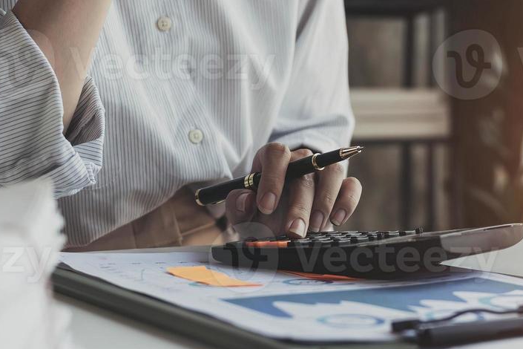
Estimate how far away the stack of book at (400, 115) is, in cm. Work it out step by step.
Edges: (353, 115), (449, 113)
True size: about 31.5 cm
Apparent size = sqrt((449 - 353)^2 + (115 - 113)^2) = 96 px
Focal length: about 990 px
Distance = focal length * true size / apparent size = 990 * 31.5 / 96 = 324.8 cm
